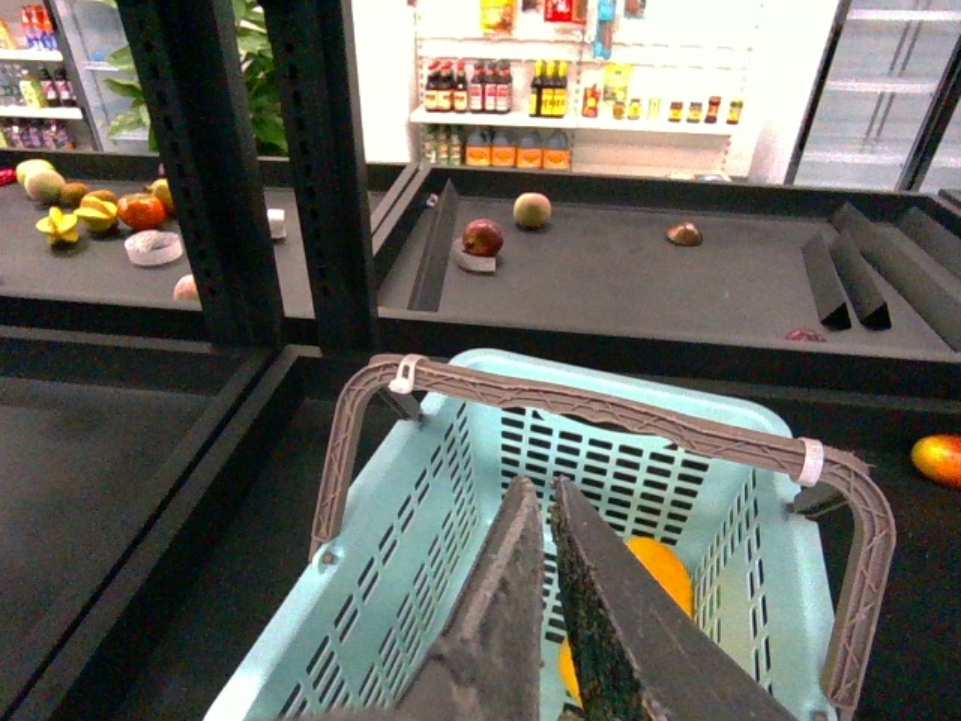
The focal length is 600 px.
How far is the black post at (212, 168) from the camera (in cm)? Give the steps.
Physical size ~ 10.0 cm
Endpoints: (169, 180), (256, 156)
Apparent size = sqrt((256 - 169)**2 + (180 - 156)**2) = 90 px
Depth = focal length * physical size / apparent size = 600 * 10.0 / 90 = 66.7 cm
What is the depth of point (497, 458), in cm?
57.9
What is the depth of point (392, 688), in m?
0.45
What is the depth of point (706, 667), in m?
0.06
